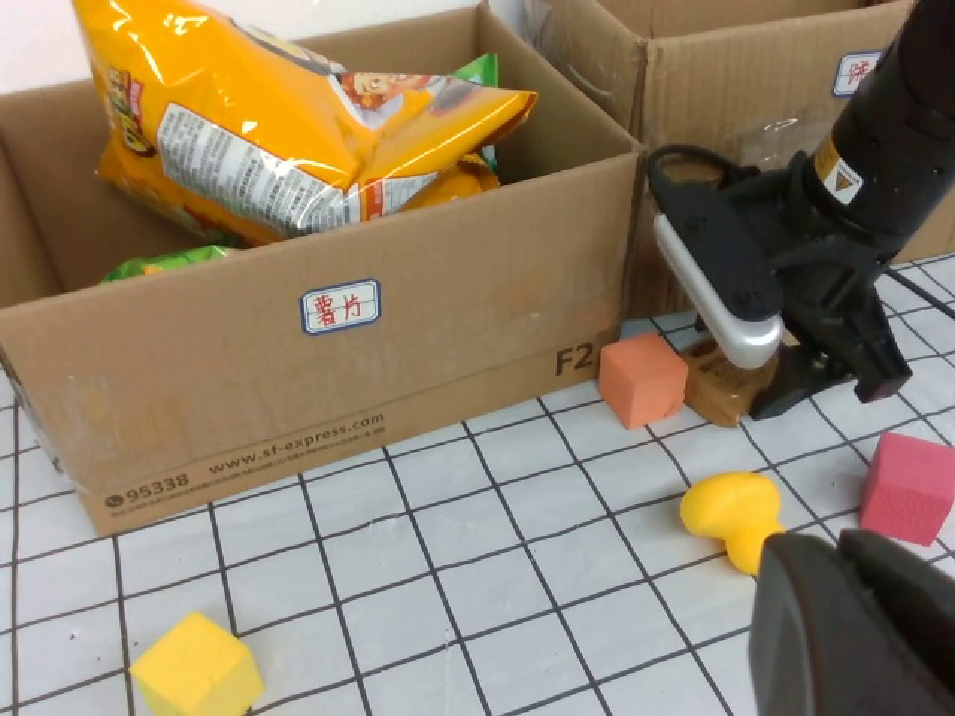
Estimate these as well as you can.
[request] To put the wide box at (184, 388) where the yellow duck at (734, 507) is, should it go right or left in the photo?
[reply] Right.
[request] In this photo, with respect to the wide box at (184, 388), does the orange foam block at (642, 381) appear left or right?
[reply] Right.
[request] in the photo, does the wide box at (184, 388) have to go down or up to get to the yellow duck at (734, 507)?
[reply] Down.
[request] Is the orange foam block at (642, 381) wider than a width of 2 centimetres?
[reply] Yes.
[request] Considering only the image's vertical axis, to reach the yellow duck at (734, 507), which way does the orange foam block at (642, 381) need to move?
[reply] Down.
